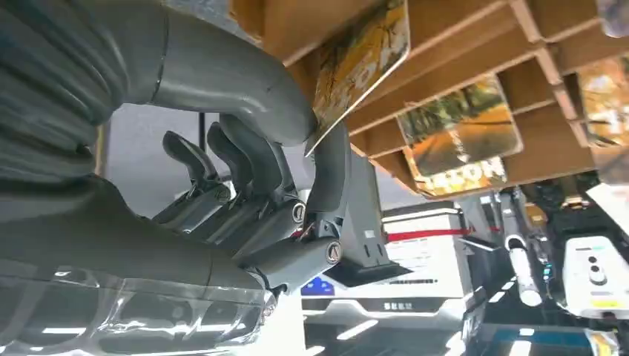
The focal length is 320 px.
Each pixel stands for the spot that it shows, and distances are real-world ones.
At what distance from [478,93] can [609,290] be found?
188.0 cm

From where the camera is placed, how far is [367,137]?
202 millimetres

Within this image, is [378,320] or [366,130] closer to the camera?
[366,130]

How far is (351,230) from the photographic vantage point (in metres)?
1.213

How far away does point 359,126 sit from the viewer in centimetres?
18.1

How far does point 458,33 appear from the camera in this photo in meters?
0.141

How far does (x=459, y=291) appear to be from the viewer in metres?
6.784

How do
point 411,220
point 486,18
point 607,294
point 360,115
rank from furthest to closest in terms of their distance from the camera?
point 411,220
point 607,294
point 360,115
point 486,18

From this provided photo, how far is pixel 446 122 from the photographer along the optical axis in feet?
0.551

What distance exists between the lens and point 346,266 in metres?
1.148

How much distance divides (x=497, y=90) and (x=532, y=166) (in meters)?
0.062

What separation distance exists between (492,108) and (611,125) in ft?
0.160

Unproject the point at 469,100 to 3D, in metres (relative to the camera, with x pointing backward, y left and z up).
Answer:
(-0.158, -0.077, 0.040)

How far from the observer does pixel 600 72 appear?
137mm

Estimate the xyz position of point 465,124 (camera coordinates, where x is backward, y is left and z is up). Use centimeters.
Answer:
(-16.2, -7.6, 2.8)

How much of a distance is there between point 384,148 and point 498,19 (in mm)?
86

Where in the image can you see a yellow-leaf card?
[364,58]

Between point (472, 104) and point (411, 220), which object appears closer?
point (472, 104)
